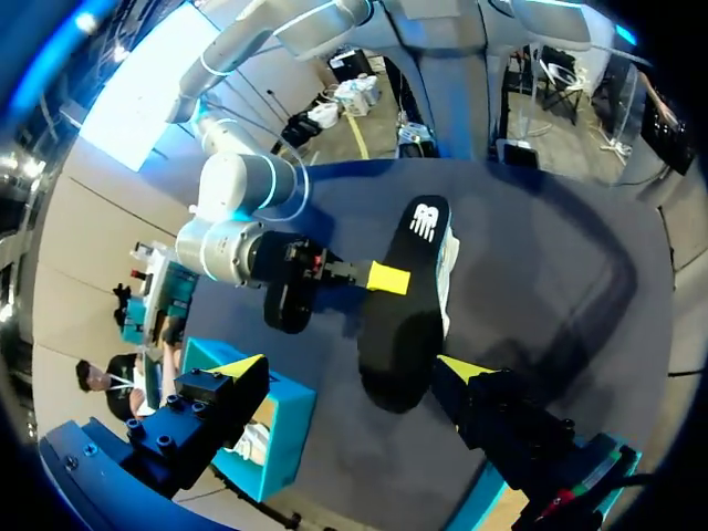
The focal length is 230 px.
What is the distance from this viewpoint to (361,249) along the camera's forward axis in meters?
0.555

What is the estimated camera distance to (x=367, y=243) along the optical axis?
21.76 inches

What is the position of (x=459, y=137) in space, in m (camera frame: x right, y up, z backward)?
(0.416, 0.515, -0.728)

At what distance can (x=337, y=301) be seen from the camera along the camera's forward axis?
1.760 ft

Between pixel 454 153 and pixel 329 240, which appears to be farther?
pixel 454 153

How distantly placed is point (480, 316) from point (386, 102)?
2.332 metres

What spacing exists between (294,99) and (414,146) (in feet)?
6.110

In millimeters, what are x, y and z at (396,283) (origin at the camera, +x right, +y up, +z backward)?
(44, -13, -229)

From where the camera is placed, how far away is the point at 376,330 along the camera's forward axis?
0.230 metres

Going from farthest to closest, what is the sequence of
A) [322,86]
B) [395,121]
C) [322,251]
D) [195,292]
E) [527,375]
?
[322,86] > [395,121] > [195,292] > [527,375] > [322,251]

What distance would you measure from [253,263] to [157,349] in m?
1.724

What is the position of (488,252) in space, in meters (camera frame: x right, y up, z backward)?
(0.286, 0.038, -0.430)

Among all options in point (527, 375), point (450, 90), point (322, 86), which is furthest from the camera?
point (322, 86)

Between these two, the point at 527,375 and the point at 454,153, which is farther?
the point at 454,153

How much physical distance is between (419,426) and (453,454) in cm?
10.0

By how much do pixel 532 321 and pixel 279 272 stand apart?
45.7cm

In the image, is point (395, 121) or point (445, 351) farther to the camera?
point (395, 121)

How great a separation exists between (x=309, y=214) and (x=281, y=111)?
7.096ft

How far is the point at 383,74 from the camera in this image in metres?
1.943

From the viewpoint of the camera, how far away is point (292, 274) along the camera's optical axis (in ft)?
0.792

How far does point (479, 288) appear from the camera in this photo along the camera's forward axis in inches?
16.47

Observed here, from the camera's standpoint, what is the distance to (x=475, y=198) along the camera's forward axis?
0.476 metres

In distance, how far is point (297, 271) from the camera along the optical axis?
243mm
